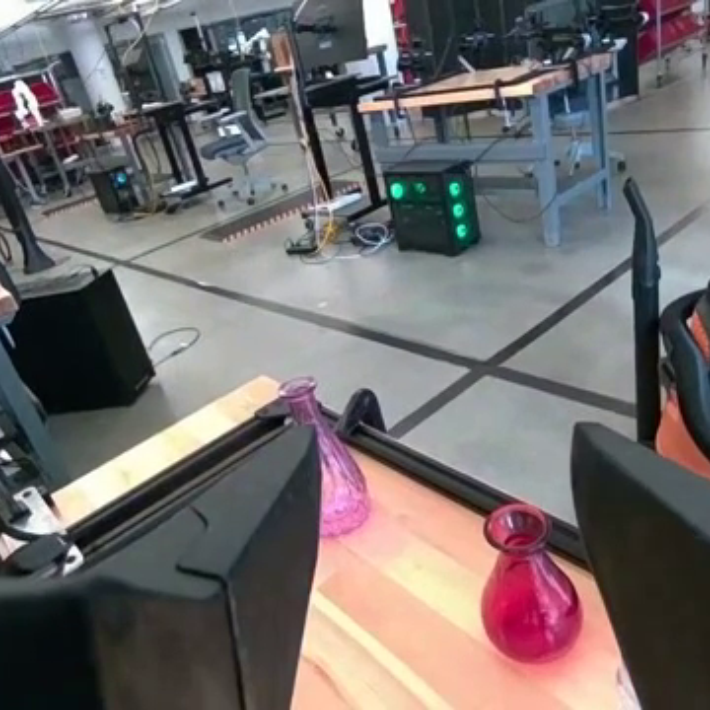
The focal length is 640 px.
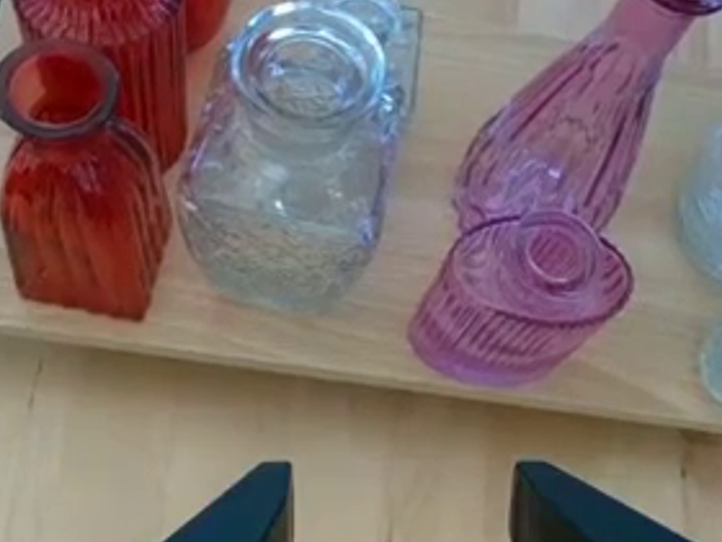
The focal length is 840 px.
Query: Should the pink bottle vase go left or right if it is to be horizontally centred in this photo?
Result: left
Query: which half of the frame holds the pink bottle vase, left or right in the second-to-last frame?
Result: right
